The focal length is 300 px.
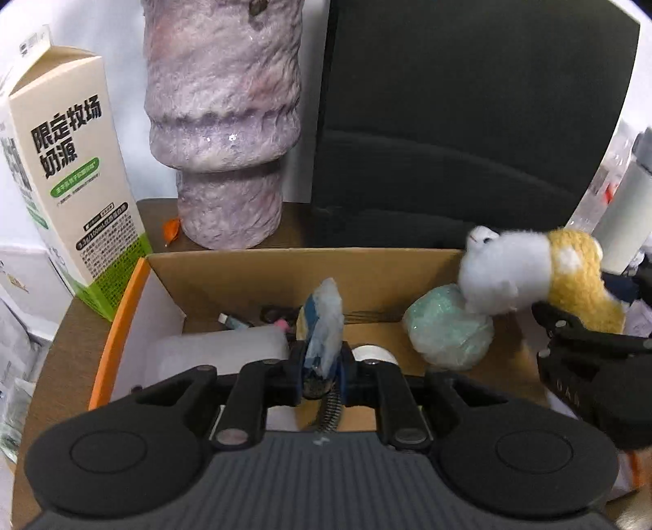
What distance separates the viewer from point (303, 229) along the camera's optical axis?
307mm

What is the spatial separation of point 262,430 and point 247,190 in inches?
8.40

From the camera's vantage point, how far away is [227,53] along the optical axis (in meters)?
0.14

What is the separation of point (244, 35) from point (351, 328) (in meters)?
0.22

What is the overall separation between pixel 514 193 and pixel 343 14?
0.645ft

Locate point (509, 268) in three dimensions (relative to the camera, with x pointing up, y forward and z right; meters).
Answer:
(0.002, 0.162, 0.115)

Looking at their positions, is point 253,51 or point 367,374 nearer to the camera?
point 367,374

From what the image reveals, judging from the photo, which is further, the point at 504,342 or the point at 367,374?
the point at 504,342

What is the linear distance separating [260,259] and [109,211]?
0.393ft

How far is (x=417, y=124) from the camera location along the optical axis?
19.0cm

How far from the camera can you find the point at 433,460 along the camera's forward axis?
0.169ft

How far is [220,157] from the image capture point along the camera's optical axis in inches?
7.64

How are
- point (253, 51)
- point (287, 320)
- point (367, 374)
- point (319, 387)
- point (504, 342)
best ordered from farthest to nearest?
point (504, 342) > point (287, 320) > point (253, 51) > point (319, 387) > point (367, 374)

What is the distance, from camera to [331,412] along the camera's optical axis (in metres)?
0.17

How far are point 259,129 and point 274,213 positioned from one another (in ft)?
0.33

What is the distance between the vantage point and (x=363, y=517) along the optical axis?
0.121 ft

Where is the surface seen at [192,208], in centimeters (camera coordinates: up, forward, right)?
(5.6, 24.9, -11.6)

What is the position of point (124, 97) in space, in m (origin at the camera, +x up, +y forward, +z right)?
(0.200, 0.249, -0.228)

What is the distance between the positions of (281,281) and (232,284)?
33mm

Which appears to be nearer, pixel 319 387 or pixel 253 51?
pixel 319 387

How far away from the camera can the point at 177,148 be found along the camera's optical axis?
0.19 m

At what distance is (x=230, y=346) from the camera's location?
15.4 centimetres

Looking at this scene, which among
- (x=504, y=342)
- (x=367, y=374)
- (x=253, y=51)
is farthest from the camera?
(x=504, y=342)
